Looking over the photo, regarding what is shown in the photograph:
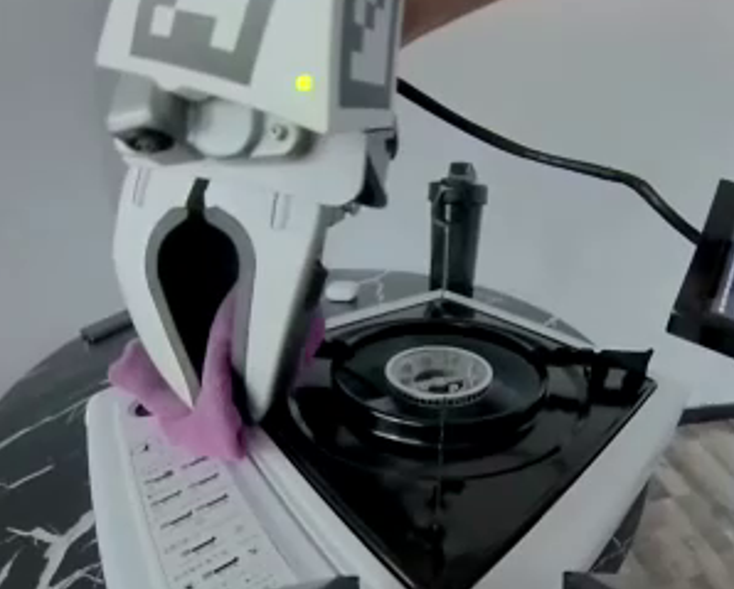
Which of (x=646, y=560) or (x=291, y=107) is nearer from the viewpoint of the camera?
(x=291, y=107)

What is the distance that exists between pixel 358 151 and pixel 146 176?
0.09 meters

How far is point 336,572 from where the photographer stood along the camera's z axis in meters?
0.10

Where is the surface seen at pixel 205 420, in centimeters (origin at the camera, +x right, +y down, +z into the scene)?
(-7.2, 5.1, 15.6)

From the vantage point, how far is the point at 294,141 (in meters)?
0.13

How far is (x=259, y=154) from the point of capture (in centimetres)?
13.5

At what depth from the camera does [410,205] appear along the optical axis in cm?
100.5

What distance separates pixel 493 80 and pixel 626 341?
0.92 metres

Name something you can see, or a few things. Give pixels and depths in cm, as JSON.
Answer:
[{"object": "burner", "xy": [437, 368], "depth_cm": 24.5}, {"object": "recessed black tray", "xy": [479, 494], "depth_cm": 12.8}]

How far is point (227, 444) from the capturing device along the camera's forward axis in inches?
6.08

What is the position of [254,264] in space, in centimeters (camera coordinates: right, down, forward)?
(-4.4, -1.2, 15.2)

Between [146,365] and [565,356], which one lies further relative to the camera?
[565,356]

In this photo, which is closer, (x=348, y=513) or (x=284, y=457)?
(x=348, y=513)

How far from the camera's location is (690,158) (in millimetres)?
876

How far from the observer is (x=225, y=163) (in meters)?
0.14

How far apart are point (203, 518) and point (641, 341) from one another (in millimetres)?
1382

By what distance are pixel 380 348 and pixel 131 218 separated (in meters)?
0.17

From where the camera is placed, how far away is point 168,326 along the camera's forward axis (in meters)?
0.17
